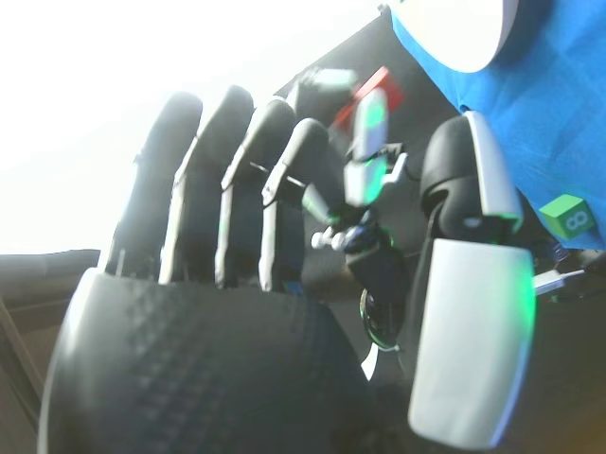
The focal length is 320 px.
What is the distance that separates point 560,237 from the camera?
30.3 centimetres
